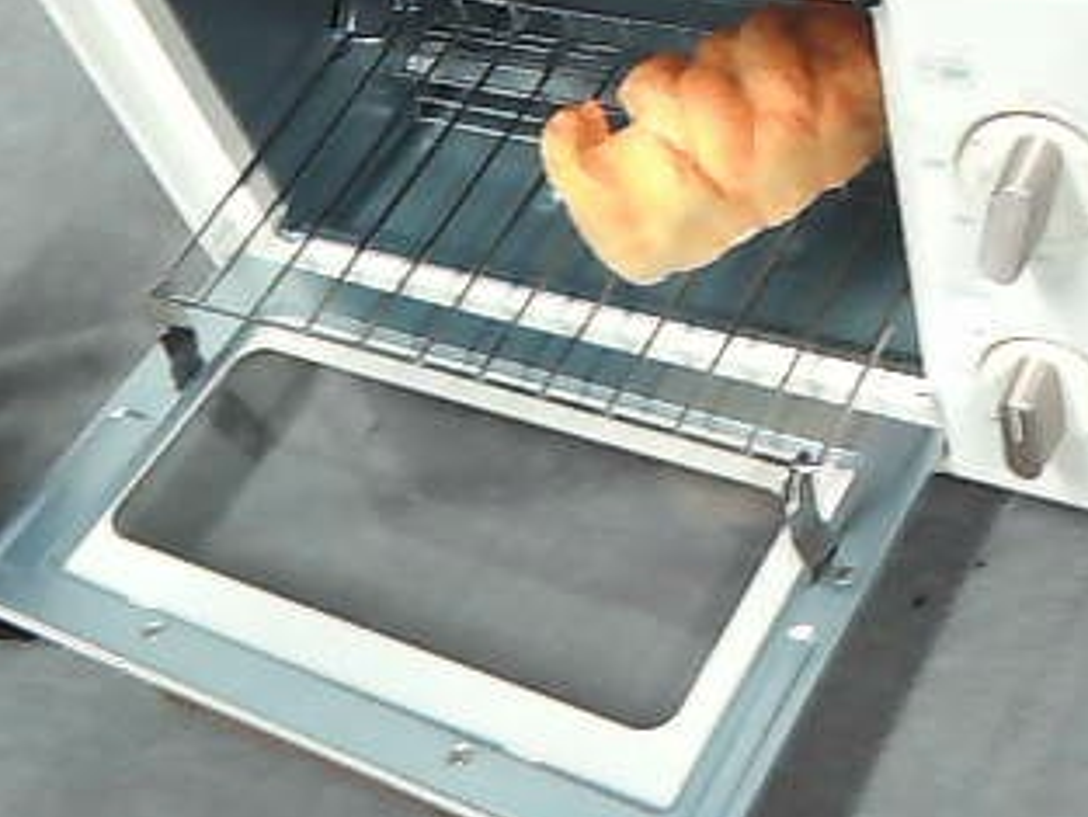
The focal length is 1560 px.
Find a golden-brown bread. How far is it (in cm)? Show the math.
Location: (752, 123)
Opposite edges: (686, 58), (773, 224)
Apparent size = sqrt((773 - 686)**2 + (224 - 58)**2) = 187 px
Actual size ~ 5.4 cm
Depth = focal length * actual size / apparent size = 1560 * 5.4 / 187 = 45.0 cm
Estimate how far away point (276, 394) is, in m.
0.60
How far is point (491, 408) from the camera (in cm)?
54.4
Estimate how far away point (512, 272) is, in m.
0.56
